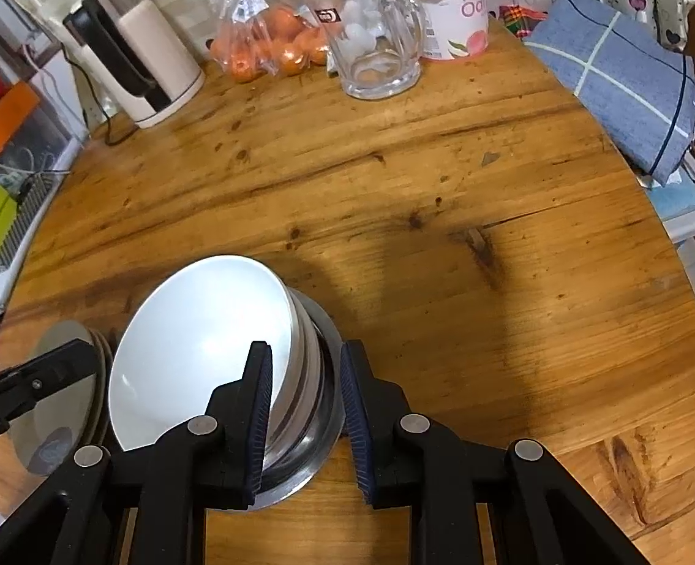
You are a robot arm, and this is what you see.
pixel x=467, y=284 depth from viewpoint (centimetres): 21.5
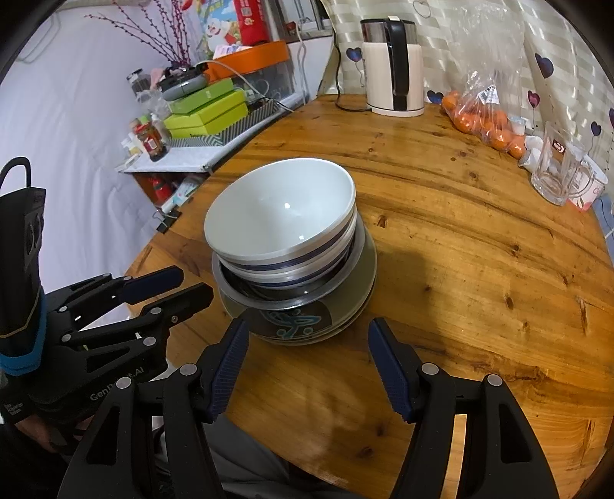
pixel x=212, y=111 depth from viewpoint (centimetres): 46.5
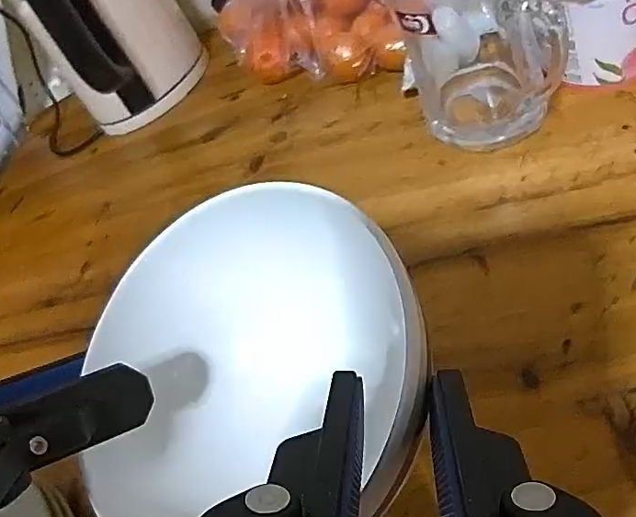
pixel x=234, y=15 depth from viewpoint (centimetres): 48.8
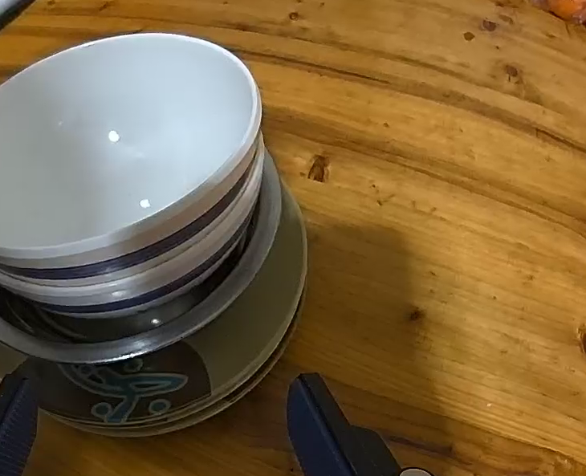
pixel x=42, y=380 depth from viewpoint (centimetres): 15.9
